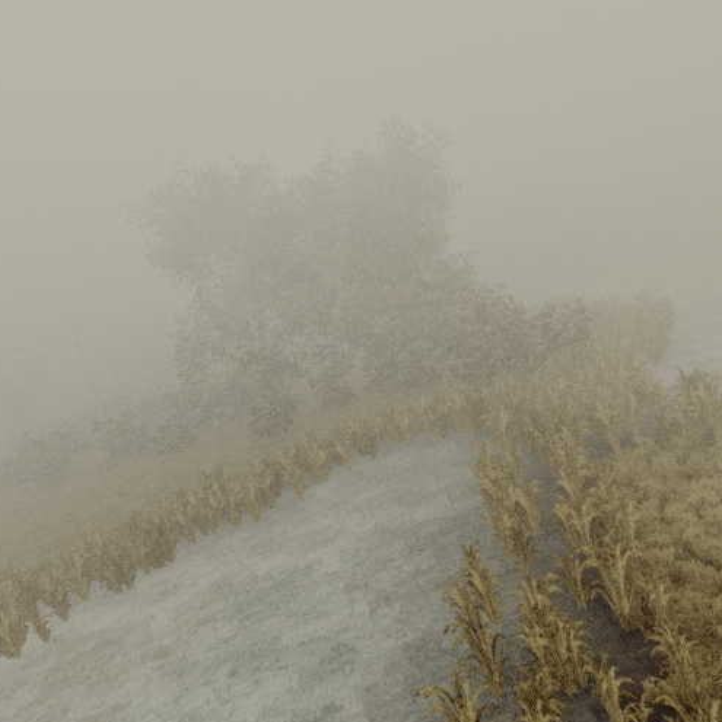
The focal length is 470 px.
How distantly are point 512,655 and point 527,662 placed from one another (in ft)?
3.64

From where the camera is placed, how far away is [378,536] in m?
14.4

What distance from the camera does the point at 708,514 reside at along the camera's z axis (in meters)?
10.5

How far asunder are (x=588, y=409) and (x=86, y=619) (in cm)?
1748

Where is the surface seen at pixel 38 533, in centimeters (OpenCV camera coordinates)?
(-1575, 835, 2228)

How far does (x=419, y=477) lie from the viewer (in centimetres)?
1748

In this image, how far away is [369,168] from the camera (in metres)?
29.1

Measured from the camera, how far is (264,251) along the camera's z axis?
93.6ft

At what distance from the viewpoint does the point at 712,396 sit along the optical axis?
46.2 ft

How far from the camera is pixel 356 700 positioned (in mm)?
8968

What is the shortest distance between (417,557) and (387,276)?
16.9 m

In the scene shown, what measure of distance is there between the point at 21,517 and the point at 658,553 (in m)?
29.9

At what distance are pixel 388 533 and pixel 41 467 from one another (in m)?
27.6

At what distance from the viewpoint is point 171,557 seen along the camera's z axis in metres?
16.3

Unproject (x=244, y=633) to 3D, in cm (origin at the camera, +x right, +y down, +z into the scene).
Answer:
(-294, 677, 1172)

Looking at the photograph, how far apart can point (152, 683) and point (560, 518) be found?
406 inches

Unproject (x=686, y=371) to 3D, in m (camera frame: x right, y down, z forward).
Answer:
(13.63, 0.38, 20.36)

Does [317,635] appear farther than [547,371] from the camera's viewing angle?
No

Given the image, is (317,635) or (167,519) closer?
(317,635)

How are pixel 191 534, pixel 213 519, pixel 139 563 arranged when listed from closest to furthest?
pixel 139 563, pixel 191 534, pixel 213 519

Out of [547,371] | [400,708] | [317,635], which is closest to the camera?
[400,708]

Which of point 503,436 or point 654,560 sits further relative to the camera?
point 503,436

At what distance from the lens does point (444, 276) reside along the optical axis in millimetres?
31180
